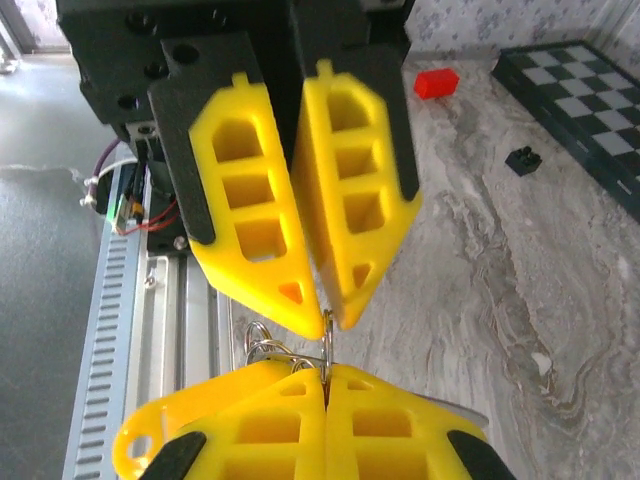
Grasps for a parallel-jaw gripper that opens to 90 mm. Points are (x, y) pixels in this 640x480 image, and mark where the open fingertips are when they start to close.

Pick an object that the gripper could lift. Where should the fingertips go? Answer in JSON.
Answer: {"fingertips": [[503, 173], [549, 163]]}

